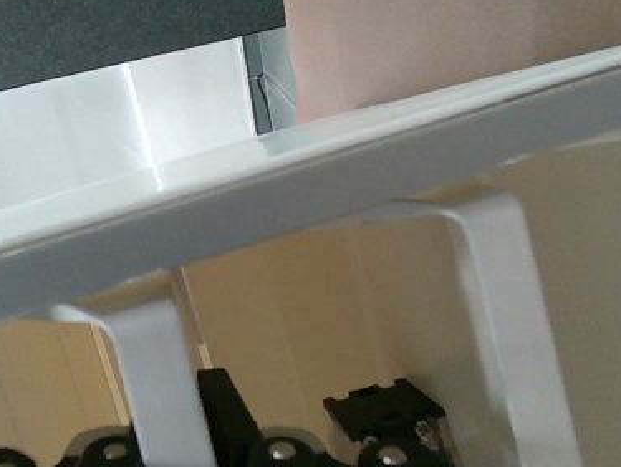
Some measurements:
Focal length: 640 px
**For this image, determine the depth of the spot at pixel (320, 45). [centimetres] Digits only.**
48.7

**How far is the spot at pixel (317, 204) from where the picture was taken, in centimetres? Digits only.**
10.6

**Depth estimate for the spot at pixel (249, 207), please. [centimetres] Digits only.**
10.3

